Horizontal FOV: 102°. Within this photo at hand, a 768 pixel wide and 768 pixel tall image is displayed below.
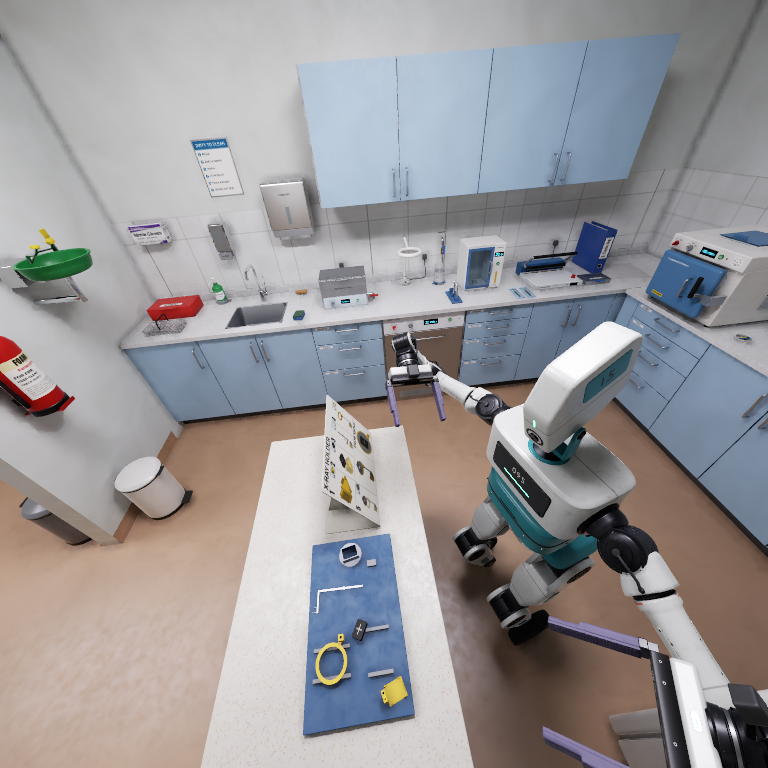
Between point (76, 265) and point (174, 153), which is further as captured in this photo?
point (174, 153)

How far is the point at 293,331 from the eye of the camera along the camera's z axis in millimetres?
2186

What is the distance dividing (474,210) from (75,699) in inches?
141.67

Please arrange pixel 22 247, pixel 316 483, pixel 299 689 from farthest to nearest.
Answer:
pixel 22 247 > pixel 316 483 > pixel 299 689

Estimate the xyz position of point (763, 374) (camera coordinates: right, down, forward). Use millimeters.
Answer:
(1851, -46, 1509)

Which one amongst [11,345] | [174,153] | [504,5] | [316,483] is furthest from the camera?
[174,153]

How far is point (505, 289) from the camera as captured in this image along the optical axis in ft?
7.709

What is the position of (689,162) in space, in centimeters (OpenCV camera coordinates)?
(225.4, -163.4, 228.3)

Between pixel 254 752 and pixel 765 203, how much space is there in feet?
11.395

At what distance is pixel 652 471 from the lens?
6.831 feet

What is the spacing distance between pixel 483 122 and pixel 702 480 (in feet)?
8.155

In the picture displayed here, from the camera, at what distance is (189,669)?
4.813 feet

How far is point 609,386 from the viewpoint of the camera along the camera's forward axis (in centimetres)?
66.0

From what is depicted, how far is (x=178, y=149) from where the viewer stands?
1.953 metres

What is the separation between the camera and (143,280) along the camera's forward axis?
7.958 ft

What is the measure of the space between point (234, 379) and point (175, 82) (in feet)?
5.905

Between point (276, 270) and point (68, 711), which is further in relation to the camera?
point (276, 270)

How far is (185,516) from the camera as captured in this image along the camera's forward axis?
2.062 meters

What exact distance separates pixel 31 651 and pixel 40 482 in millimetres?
868

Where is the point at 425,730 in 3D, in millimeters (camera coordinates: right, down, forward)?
(95, 791, 707)

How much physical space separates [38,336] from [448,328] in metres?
2.381

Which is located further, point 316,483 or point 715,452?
point 715,452

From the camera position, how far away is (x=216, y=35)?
1671 mm
